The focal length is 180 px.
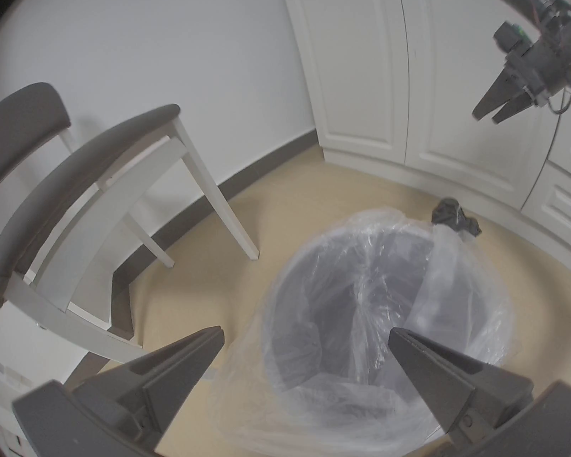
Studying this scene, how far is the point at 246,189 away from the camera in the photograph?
887 millimetres

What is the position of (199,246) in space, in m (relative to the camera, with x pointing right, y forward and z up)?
(-0.338, 0.684, -0.068)

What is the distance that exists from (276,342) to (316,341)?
0.062 m

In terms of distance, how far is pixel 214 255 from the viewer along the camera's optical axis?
624 mm

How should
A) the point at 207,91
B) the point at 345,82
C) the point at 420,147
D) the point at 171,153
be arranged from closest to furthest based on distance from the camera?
the point at 171,153
the point at 420,147
the point at 345,82
the point at 207,91

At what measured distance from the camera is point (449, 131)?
1.139ft

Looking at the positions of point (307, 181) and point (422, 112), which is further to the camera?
point (307, 181)

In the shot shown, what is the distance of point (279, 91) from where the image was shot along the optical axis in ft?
2.504

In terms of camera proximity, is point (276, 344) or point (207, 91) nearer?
point (276, 344)

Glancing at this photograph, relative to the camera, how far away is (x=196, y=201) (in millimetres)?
757

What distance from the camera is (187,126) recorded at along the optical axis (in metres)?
0.612

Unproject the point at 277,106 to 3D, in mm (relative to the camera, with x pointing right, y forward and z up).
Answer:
(-50, 794, 583)

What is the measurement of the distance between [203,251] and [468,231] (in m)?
0.767

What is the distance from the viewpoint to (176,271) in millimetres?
625

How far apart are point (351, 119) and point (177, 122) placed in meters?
0.560

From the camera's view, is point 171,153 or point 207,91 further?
point 207,91

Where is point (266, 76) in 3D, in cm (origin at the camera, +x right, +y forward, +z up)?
(-10.1, 69.0, 68.0)

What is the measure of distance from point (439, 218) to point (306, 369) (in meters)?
0.377

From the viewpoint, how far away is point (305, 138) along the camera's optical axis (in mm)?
984

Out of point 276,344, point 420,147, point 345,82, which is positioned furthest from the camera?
point 345,82

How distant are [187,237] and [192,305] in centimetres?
34.8

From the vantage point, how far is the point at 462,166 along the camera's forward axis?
36.8cm

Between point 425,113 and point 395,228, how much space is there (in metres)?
0.447
